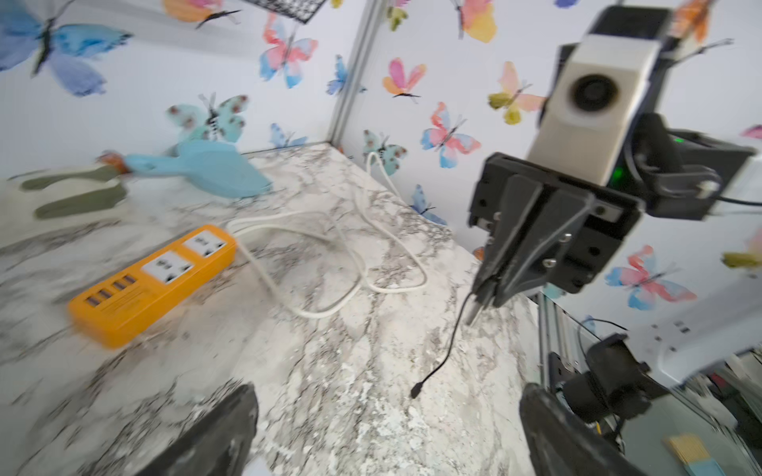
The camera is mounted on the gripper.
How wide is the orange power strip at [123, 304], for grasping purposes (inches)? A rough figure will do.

The orange power strip at [123, 304]: about 2 inches.

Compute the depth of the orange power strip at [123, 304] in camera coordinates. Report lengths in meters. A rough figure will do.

0.26 meters.

